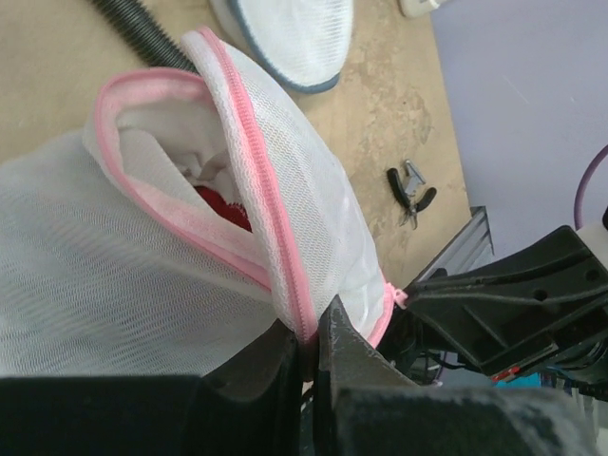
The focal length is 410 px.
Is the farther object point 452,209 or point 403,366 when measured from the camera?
point 452,209

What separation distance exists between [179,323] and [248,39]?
23.9 centimetres

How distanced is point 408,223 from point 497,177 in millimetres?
240

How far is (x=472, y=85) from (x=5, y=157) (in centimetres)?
62.6

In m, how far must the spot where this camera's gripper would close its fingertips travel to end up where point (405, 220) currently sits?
0.418

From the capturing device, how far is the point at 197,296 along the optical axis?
0.451 feet

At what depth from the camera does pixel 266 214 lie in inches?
4.13

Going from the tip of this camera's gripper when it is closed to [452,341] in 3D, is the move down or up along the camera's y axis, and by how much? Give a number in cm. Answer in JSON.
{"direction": "down", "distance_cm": 4.8}

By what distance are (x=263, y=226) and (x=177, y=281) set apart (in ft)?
0.157

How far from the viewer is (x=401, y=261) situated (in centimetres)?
53.3

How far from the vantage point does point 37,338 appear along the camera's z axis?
0.147m

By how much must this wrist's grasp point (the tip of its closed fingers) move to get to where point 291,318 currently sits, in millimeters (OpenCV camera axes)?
(-8, -2, -38)

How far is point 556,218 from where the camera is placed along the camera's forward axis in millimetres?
636

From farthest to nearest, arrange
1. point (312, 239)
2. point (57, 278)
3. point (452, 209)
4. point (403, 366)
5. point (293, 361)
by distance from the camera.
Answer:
point (452, 209) → point (403, 366) → point (57, 278) → point (312, 239) → point (293, 361)

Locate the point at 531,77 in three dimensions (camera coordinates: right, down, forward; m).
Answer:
(0.341, -0.226, 0.583)

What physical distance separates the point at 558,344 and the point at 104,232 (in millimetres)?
264

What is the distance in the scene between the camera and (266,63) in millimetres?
321

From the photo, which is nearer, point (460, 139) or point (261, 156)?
point (261, 156)

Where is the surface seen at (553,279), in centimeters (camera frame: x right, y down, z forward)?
(15.4, 3.2, 23.9)

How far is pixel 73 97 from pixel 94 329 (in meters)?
0.189

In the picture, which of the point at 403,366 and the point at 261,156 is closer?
the point at 261,156

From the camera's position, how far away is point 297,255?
10.9cm

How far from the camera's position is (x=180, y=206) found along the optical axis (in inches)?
4.92

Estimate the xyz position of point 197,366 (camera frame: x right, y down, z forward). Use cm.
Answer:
(-3.7, 4.8, 14.5)

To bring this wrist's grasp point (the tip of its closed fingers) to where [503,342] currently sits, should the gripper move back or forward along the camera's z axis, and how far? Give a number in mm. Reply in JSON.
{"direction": "forward", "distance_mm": 109}

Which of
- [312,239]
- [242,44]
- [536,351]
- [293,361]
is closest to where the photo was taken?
[293,361]

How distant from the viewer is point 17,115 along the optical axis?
250 millimetres
